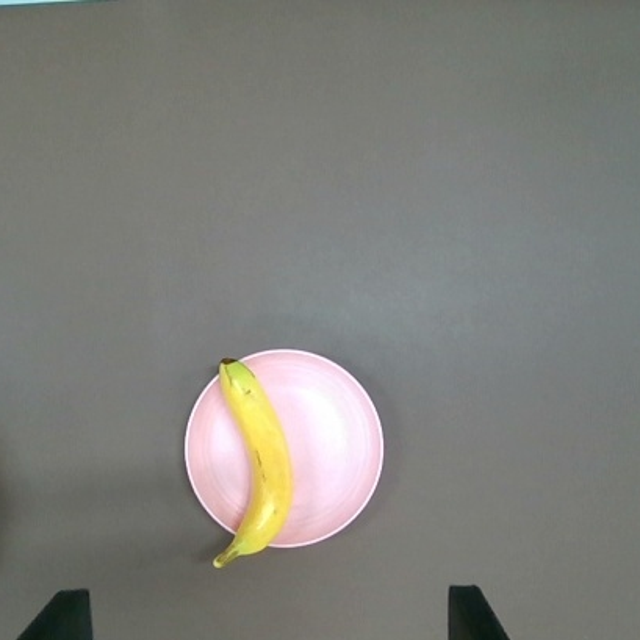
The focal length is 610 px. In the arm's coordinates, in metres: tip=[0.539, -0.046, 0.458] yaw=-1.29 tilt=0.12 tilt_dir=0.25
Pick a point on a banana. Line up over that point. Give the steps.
Banana: at (266, 446)
Spot straight below the gripper: (295, 437)
Error right in the image ≈ -0.028 m
Error up in the image ≈ -0.007 m
Image right, in the arm's axes = (cos(yaw), sin(yaw)) = (cos(-1.29), sin(-1.29)) = (0.277, -0.961)
Image up, in the arm's axes = (-sin(yaw), cos(yaw)) = (0.961, 0.277)
Move = error right · image right + error up · image up = -0.028 · (0.277, -0.961) + (-0.007) · (0.961, 0.277) = (-0.014, 0.025) m
Target = tip + move = (0.539, -0.046) + (-0.014, 0.025) = (0.525, -0.021) m
Length of the move = √((-0.014)² + 0.025²) = 0.029 m
Lined up before moving (within 0.02 m)? 0.029 ≥ 0.02, so no
